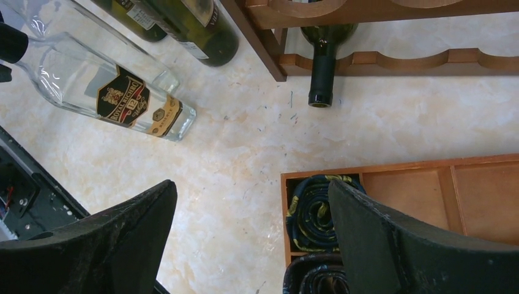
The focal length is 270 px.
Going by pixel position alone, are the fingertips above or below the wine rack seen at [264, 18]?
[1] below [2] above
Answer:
[1] below
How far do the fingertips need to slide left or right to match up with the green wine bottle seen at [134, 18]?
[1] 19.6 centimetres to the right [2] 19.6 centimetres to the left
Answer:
[2] 19.6 centimetres to the left
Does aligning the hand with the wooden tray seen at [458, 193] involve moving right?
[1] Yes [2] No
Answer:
[1] Yes
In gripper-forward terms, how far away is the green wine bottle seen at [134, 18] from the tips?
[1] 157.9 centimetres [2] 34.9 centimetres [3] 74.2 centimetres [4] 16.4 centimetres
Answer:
[2] 34.9 centimetres
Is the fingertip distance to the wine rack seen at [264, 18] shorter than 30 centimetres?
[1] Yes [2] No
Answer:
[1] Yes
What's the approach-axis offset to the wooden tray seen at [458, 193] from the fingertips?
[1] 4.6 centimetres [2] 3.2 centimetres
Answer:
[1] 4.6 centimetres
